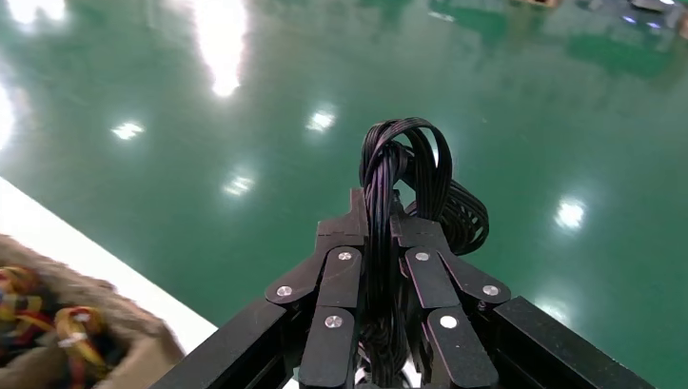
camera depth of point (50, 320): 36.2 cm
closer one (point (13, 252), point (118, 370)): Point (118, 370)
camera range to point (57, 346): 35.2 cm
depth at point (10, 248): 40.0 cm
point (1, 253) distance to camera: 39.9 cm
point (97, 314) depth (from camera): 35.2 cm
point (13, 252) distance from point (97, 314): 12.6 cm
